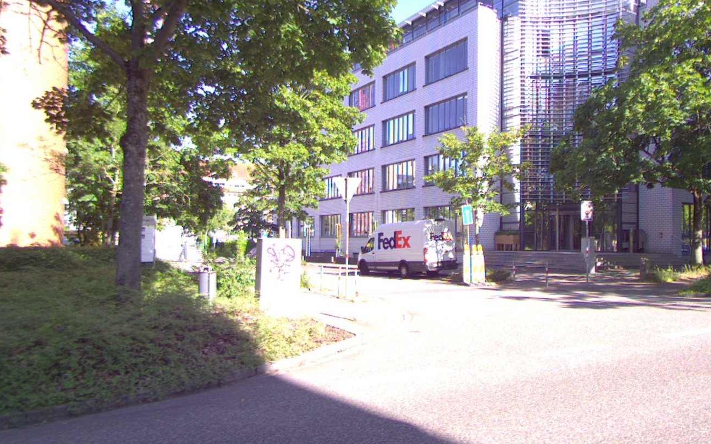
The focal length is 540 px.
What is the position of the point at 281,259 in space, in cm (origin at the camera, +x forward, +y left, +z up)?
(968, 133, -65)

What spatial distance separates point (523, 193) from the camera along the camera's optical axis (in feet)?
133

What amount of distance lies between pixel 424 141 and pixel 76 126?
97.3 feet

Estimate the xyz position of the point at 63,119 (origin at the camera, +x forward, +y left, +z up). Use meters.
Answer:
(10.90, 5.92, 2.00)

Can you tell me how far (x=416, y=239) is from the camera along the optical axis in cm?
2550

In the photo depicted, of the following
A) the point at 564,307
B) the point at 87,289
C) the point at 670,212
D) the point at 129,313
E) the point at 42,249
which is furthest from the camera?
the point at 670,212

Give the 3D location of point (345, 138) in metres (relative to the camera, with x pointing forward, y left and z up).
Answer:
(20.45, 0.40, 3.07)

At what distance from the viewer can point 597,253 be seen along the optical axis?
26.8 m

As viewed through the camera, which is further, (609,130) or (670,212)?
(670,212)

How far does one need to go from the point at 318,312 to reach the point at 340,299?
283cm

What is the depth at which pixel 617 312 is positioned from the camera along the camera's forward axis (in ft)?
35.7

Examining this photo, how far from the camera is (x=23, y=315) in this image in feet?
18.5

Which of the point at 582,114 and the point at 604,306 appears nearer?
the point at 604,306

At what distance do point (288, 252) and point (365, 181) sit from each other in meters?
36.3

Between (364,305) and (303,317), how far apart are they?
140 inches

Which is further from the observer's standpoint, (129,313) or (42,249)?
(42,249)

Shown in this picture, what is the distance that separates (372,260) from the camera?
2863cm

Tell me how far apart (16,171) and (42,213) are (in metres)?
1.71

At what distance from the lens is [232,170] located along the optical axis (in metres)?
26.6

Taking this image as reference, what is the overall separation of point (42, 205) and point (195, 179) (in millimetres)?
6764

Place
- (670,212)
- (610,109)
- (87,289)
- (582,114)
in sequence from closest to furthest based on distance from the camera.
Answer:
(87,289) → (610,109) → (582,114) → (670,212)

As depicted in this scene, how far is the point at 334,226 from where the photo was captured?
42060 mm

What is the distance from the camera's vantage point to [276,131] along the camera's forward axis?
18031 millimetres
